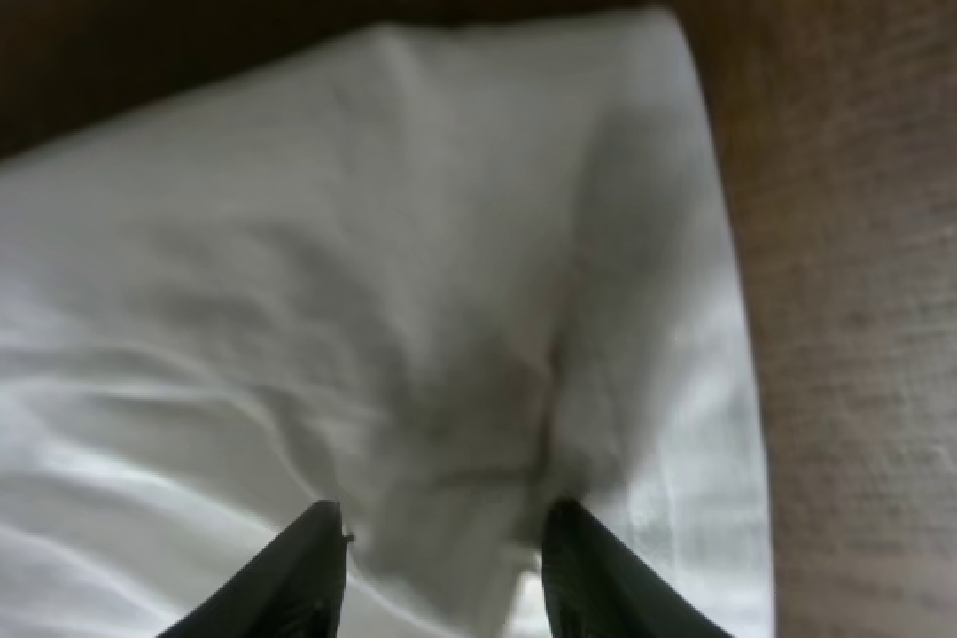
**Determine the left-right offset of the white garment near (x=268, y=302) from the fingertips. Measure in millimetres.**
30 to the left

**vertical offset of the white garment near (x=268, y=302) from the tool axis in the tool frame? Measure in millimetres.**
32 up

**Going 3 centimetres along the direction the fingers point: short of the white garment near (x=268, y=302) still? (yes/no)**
no

